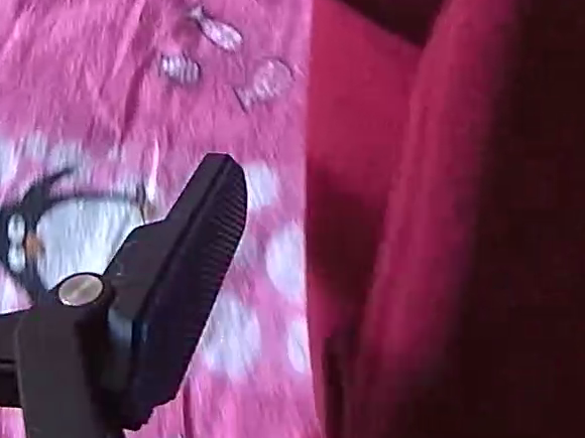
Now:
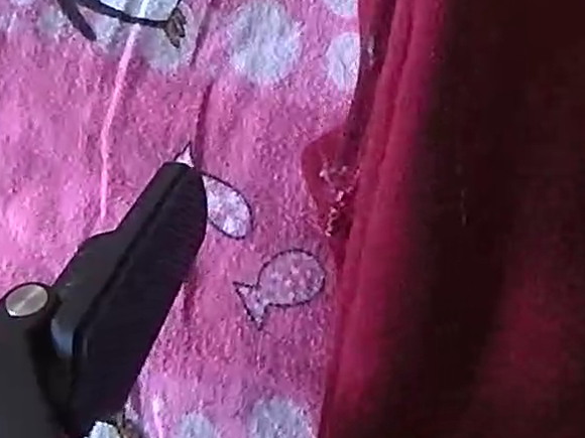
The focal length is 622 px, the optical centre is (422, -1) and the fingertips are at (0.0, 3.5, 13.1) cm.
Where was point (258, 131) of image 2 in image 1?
[236, 419]
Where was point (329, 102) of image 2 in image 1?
[292, 386]
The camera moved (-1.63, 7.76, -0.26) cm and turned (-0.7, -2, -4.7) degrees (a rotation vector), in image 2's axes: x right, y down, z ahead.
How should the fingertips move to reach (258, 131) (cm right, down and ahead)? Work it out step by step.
Match in image 1: (236, 419)
Lens distortion: too large to triangulate
Depth by eye: about 14.1 cm
Right of the camera: about -3.9 cm
Down from the camera: about 3.1 cm
Offset = (right, down, depth) - fingertips = (-3.9, 3.1, 14.1) - (0.0, 3.5, 13.1) = (-3.9, -0.4, 1.0) cm
Would closing now pinch that exact spot? maybe
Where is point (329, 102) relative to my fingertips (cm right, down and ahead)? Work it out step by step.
Match in image 1: (292, 386)
Lens distortion: too large to triangulate
Depth by eye: about 15.0 cm
Right of the camera = (x - centre x) * depth / focal length = (329 - 422) * 15.0 / 622 = -2.2 cm
Down from the camera = (y - centre y) * depth / focal length = (102 - (-1)) * 15.0 / 622 = 2.5 cm
Offset = (right, down, depth) - fingertips = (-2.2, 2.5, 15.0) - (0.0, 3.5, 13.1) = (-2.2, -1.0, 1.9) cm
Would closing now pinch that exact spot? no
